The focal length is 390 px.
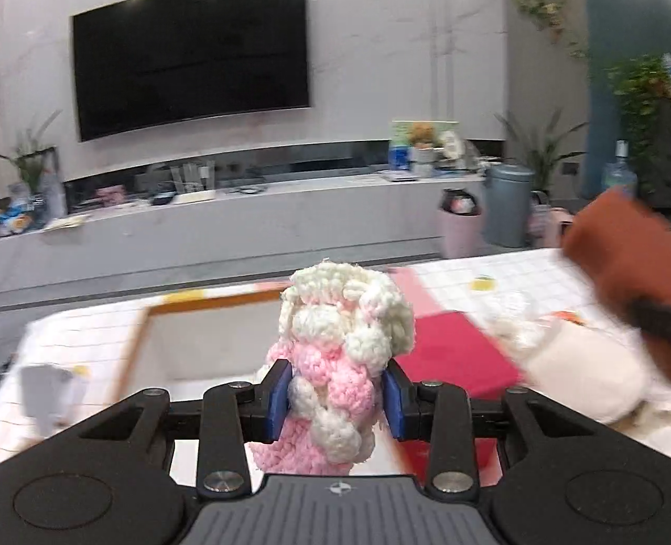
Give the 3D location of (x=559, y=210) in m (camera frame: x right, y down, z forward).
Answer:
(1.058, -0.293, 1.625)

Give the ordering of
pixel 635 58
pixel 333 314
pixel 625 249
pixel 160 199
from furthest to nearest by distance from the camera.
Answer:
pixel 635 58 > pixel 160 199 > pixel 625 249 > pixel 333 314

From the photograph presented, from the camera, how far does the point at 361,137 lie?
1.93 metres

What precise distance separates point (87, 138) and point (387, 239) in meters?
1.58

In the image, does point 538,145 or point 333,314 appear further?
point 538,145

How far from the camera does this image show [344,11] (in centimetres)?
163.4

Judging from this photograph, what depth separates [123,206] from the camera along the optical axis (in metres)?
1.72

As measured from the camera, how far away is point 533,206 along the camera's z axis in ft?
6.06

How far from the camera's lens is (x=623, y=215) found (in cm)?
16.3

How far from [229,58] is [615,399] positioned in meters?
1.83

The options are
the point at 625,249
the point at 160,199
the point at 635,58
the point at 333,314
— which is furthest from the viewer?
the point at 635,58

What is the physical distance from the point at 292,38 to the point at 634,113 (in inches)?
91.94

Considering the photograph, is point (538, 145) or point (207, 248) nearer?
point (207, 248)

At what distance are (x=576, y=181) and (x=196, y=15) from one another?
98.76 inches

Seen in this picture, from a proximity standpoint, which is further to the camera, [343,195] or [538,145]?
[538,145]

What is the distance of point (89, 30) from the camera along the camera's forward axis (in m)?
1.32

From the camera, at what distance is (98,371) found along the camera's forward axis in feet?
1.50

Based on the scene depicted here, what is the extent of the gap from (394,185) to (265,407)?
5.849 feet

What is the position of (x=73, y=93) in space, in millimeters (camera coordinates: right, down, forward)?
(-1333, -912, 1508)

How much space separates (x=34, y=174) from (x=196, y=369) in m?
1.84

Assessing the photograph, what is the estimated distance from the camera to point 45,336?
1.731 ft

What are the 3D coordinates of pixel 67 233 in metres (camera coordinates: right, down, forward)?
(-1.296, -0.190, 1.567)

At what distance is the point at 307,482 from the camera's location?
6.2cm
